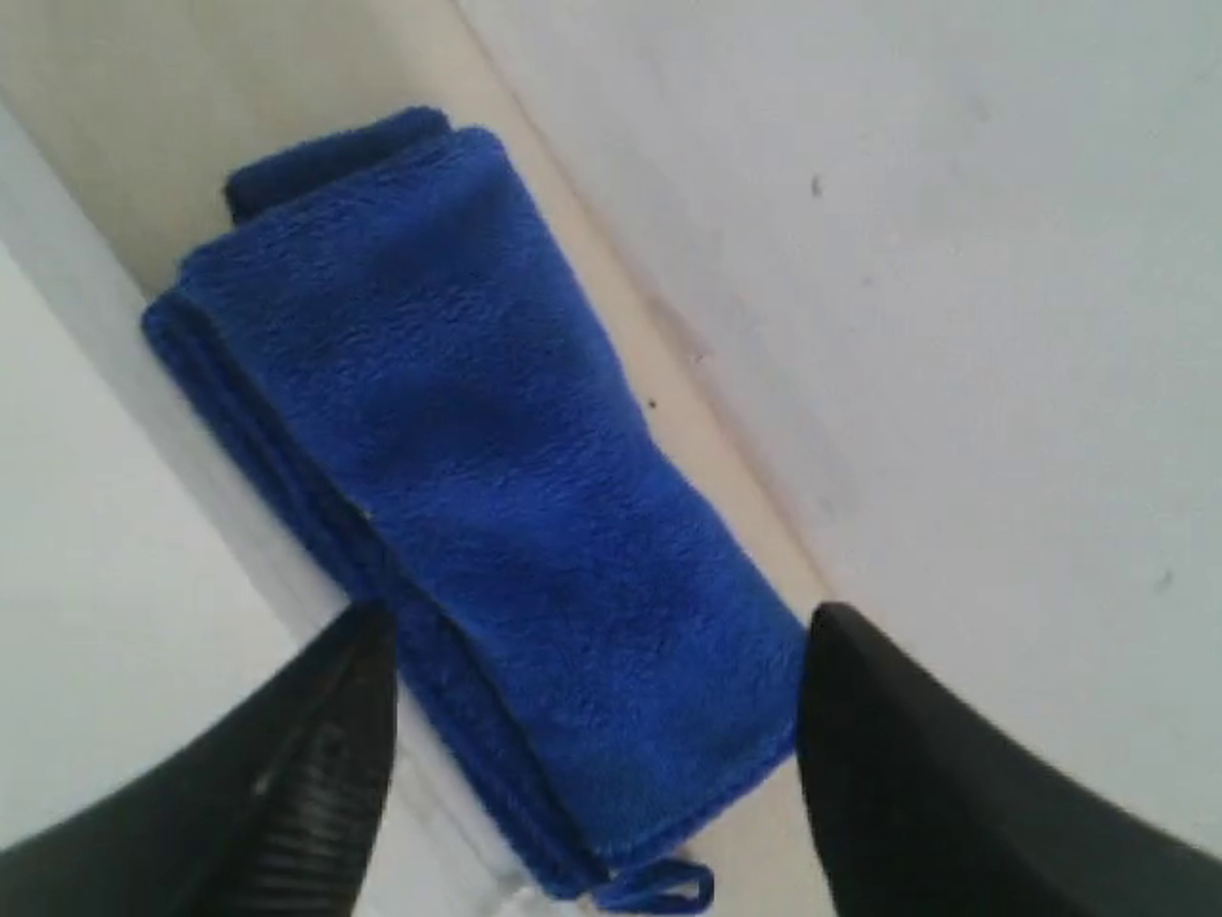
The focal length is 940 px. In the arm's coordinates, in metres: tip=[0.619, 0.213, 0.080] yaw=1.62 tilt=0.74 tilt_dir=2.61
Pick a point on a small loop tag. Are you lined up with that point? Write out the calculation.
Small loop tag: pixel (659, 889)
Going straight down, the gripper lands at: (437, 662)
Gap right in the picture ≈ 0.062 m
Gap up in the picture ≈ -0.049 m
Picture right, in the arm's axes = (cos(yaw), sin(yaw)) = (cos(1.62), sin(1.62)) = (-0.049, 0.999)
Picture up, in the arm's axes = (-sin(yaw), cos(yaw)) = (-0.999, -0.049)
Move = gap right × picture right + gap up × picture up = 0.062 × (-0.049, 0.999) + (-0.049) × (-0.999, -0.049) = (0.046, 0.064) m
New position = tip + move = (0.619, 0.213) + (0.046, 0.064) = (0.665, 0.277) m
Distance to move = √(0.046² + 0.064²) = 0.079 m
Lined up (within 0.02 m)? 0.079 ≥ 0.02, so no
